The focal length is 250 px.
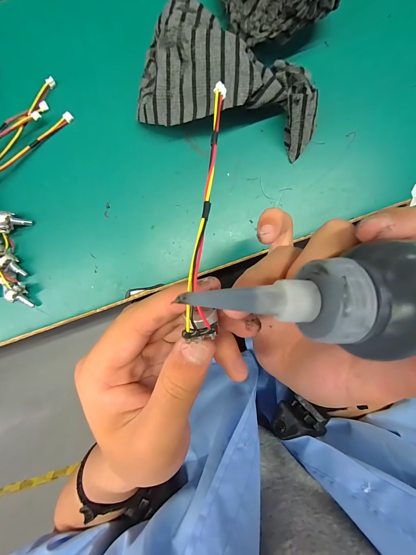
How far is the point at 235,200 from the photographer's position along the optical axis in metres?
0.24

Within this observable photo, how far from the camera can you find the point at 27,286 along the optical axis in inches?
9.73

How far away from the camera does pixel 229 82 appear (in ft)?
0.63

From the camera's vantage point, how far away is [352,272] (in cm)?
7.9

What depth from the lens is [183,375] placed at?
0.11 m

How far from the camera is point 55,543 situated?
0.23m

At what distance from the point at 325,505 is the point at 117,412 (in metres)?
0.20

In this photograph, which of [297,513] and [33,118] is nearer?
[297,513]

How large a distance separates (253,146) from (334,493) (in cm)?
30.1

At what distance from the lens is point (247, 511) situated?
172mm

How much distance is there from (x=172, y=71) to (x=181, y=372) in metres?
0.23

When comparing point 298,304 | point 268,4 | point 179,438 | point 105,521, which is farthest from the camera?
point 105,521

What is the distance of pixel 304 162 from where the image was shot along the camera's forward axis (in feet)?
0.77

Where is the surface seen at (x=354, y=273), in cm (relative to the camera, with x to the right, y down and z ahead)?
(4.7, -0.1, 7.9)

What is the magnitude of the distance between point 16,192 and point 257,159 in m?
0.24

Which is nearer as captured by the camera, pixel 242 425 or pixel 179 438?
pixel 179 438

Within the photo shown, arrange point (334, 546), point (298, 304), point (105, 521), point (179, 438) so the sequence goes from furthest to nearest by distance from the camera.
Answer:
point (105, 521) > point (334, 546) > point (179, 438) > point (298, 304)

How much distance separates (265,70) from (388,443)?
1.136 ft

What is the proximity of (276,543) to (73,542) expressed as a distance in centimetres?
19.7

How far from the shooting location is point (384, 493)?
181 mm

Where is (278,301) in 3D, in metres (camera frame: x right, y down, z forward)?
(0.023, 0.008, 0.079)

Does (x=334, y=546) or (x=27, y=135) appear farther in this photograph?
(x=27, y=135)

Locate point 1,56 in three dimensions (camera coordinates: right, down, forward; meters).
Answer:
(-0.196, -0.211, 0.236)
